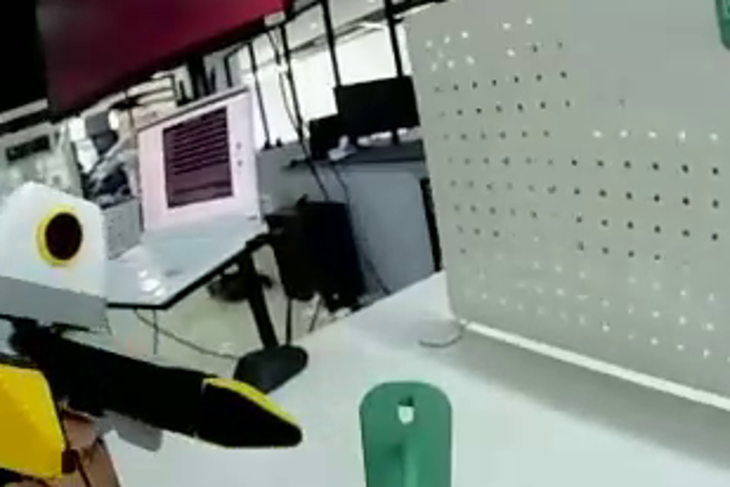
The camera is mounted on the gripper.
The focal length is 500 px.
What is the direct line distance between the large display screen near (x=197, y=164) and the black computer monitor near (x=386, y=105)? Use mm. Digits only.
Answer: 2290
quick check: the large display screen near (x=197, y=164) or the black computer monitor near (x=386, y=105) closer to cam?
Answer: large display screen
